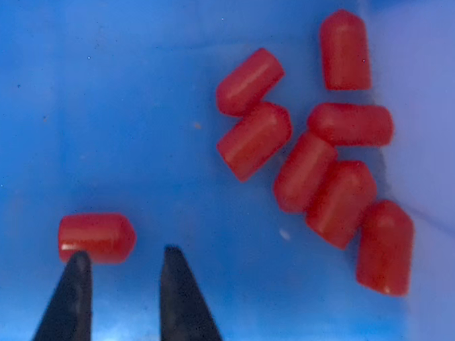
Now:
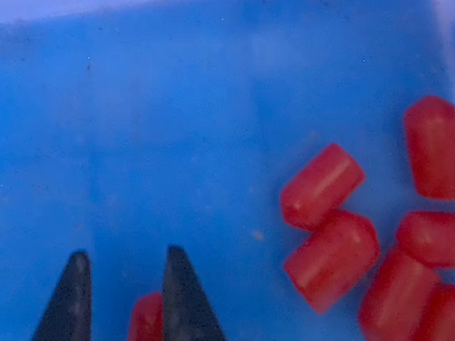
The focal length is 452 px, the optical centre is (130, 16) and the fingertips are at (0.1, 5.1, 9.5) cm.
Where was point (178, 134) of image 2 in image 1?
[132, 42]
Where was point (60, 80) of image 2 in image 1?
out of view
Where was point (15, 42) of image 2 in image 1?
out of view
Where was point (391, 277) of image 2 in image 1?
[300, 154]
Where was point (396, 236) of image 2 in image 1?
[307, 122]
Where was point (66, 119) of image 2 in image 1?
[36, 29]
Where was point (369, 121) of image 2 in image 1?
[291, 31]
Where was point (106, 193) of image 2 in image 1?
[68, 92]
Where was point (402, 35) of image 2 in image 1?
out of view
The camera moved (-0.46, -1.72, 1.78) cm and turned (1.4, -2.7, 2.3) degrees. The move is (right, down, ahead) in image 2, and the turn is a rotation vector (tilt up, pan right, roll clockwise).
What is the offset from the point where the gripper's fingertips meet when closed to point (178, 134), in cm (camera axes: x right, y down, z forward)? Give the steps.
In image 1: (132, 42)
Lens distortion: small
With the camera's turn undone = (132, 42) rotated by (-1.4, 2.7, -2.3) degrees = (155, 53)
Disparity in y = 53 - 134 = -81 px
Pixels from centre = 53 - 16 = 37 px
Depth = (focal length * move down - pixels from centre * move ahead) / disparity = (452 * (-1.72) - 37 * 1.78) / (-81) = (-777.44 - 65.86) / (-81) = -843.3 / (-81) = 10.4 cm
Right of the camera: about 1.1 cm
Down from the camera: about 2.5 cm
Offset = (right, down, depth) - fingertips = (1.1, 2.5, 10.4) - (0.1, 5.1, 9.5) = (1.0, -2.6, 0.9) cm
Would closing now pinch that exact spot? no
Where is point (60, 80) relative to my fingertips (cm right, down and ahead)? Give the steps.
In image 1: out of view, so can't triangulate
Depth: about 11.8 cm
Right of the camera: about -1.8 cm
Down from the camera: about 1.5 cm
Offset = (right, down, depth) - fingertips = (-1.8, 1.5, 11.8) - (0.1, 5.1, 9.5) = (-1.9, -3.6, 2.3) cm
Would closing now pinch that exact spot? no
